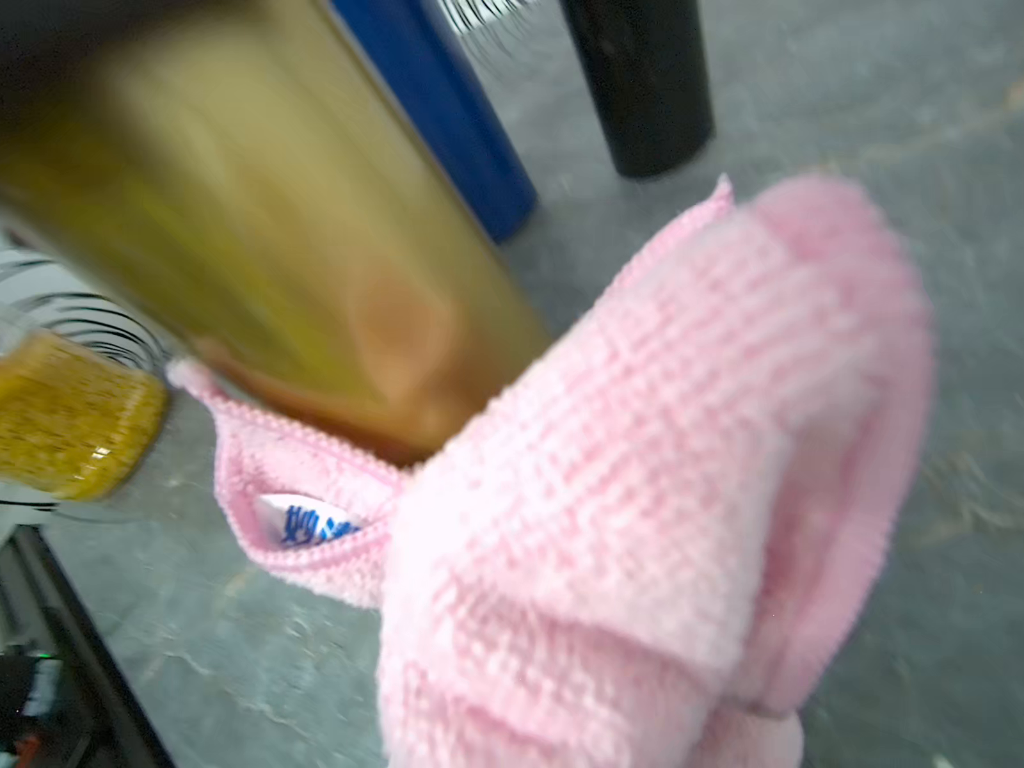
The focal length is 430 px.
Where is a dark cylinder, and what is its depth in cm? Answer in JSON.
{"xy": [636, 38], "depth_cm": 21.0}
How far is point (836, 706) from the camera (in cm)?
13.1
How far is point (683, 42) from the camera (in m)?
0.22
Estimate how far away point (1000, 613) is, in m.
0.12
